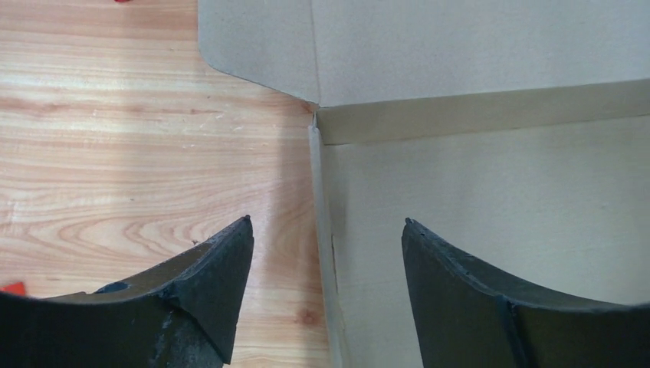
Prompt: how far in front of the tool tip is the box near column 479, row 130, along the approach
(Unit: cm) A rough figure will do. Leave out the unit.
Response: 9

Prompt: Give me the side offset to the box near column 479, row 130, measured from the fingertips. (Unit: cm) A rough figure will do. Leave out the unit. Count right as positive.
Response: +10

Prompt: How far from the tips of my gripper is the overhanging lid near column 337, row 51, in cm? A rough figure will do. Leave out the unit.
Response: 9

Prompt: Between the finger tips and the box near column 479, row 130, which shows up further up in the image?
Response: the box near column 479, row 130

